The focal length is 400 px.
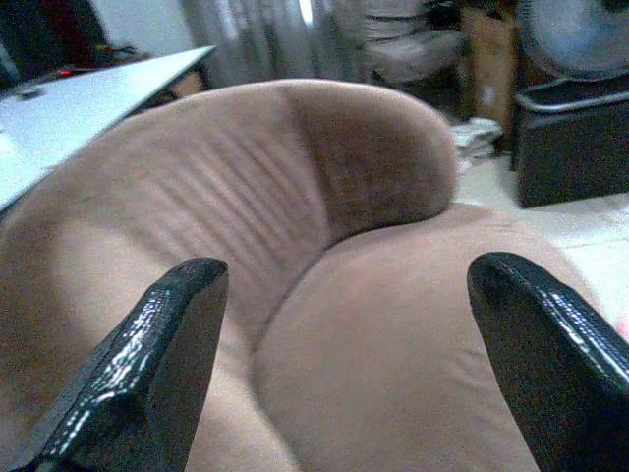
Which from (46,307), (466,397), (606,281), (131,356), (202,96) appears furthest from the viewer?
(606,281)

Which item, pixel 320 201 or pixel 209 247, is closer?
pixel 209 247

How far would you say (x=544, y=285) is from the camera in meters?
0.08

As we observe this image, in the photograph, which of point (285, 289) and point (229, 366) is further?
point (285, 289)

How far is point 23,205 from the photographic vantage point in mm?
513

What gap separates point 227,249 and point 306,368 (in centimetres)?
22.3

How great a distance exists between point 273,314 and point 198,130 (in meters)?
0.35

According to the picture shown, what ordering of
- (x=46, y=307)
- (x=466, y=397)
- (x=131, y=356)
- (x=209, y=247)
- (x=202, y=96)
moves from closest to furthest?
1. (x=131, y=356)
2. (x=46, y=307)
3. (x=466, y=397)
4. (x=209, y=247)
5. (x=202, y=96)

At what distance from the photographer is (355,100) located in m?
0.79

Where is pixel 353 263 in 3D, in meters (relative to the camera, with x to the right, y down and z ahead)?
(0.073, 0.054, 0.786)

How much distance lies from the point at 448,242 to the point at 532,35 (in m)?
0.81

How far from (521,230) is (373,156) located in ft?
1.04

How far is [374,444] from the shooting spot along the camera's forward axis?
494 millimetres

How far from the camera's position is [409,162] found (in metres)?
0.81

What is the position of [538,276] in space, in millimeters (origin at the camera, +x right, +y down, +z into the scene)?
(44, 8, 79)

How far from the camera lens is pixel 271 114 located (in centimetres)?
76.7

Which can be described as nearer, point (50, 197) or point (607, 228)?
point (50, 197)

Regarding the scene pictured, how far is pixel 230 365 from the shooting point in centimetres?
53.6

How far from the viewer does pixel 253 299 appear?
663 mm

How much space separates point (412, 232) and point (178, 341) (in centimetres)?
79.6

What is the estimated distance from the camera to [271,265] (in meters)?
0.71

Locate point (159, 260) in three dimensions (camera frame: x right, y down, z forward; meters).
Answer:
(-0.212, 0.034, 0.545)

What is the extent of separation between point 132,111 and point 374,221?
0.55m
